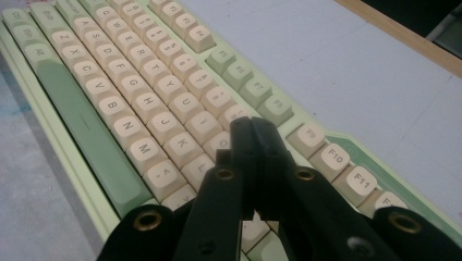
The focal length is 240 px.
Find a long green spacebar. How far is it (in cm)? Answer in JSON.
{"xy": [124, 187], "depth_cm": 12.0}
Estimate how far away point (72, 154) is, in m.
0.13
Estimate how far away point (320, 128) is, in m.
0.15
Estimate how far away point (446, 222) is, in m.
0.13
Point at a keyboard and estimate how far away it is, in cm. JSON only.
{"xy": [138, 84], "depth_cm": 15.6}
